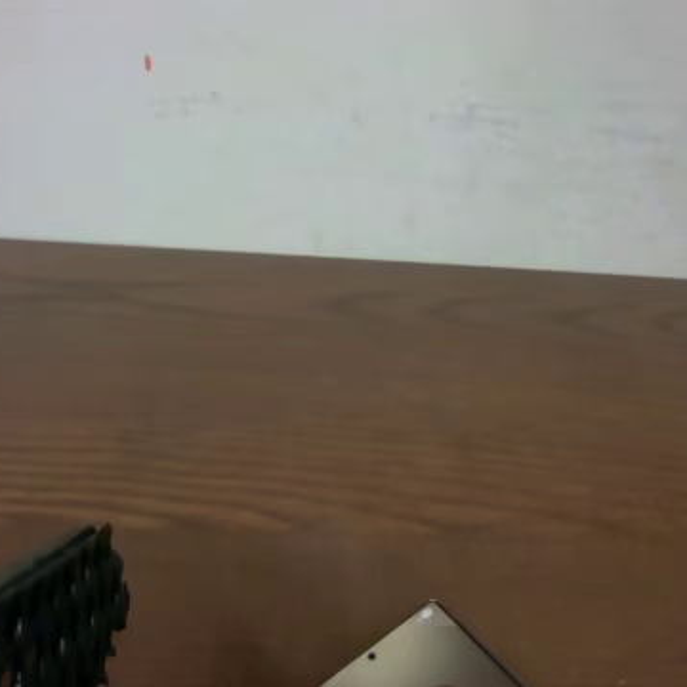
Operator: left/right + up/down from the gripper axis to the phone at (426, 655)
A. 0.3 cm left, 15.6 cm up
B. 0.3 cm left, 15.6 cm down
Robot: B
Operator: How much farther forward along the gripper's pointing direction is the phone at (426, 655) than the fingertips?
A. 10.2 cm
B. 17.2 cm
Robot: A
